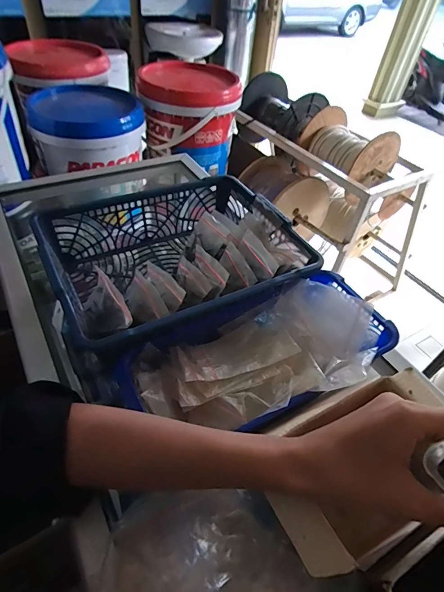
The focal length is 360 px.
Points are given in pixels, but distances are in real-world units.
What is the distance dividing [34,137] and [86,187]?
0.423m

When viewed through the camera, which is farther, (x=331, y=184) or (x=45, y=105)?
(x=331, y=184)

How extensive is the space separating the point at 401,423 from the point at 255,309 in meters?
0.216

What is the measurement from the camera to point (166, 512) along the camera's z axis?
10.63 inches

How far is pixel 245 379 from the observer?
335 mm

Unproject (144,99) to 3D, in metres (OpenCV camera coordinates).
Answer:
(-0.235, -0.596, 1.104)

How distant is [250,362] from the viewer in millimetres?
351

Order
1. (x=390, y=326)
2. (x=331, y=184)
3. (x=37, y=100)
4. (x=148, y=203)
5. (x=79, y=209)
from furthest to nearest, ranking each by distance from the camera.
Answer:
(x=331, y=184) → (x=37, y=100) → (x=148, y=203) → (x=79, y=209) → (x=390, y=326)

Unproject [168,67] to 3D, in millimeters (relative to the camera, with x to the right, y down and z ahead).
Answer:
(-180, -768, 1228)

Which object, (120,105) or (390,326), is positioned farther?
(120,105)

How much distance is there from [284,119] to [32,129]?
0.982 m

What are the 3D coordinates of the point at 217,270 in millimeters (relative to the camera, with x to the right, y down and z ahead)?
(-5, -28, 396)

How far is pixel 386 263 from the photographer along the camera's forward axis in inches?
85.41

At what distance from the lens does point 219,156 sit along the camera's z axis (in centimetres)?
124.7

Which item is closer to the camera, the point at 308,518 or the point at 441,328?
the point at 308,518

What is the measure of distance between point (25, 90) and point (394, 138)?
1.251 m

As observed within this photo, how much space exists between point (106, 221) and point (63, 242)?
63mm

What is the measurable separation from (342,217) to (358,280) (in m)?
0.428

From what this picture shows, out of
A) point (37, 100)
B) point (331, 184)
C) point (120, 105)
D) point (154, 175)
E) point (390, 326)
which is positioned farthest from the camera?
point (331, 184)

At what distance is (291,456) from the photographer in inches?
8.54

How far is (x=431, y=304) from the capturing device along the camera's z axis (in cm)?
231.6

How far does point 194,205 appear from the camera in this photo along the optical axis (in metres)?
0.546

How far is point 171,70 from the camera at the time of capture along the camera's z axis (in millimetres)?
1229
